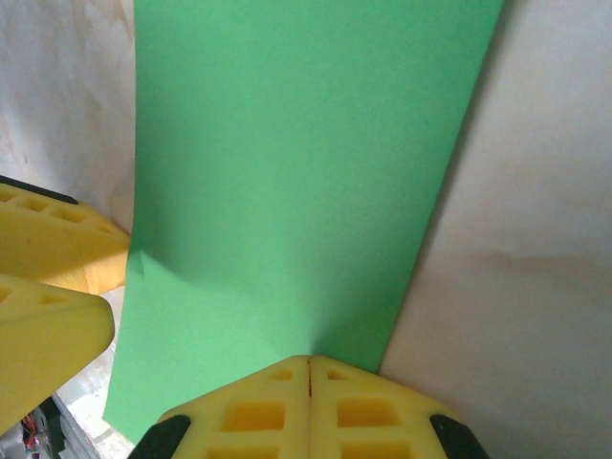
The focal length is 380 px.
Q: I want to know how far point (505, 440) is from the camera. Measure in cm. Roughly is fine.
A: 7 cm.
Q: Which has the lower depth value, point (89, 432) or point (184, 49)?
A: Point (184, 49).
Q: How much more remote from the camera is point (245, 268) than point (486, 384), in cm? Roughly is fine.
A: 4 cm.
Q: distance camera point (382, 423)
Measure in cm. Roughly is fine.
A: 7 cm.
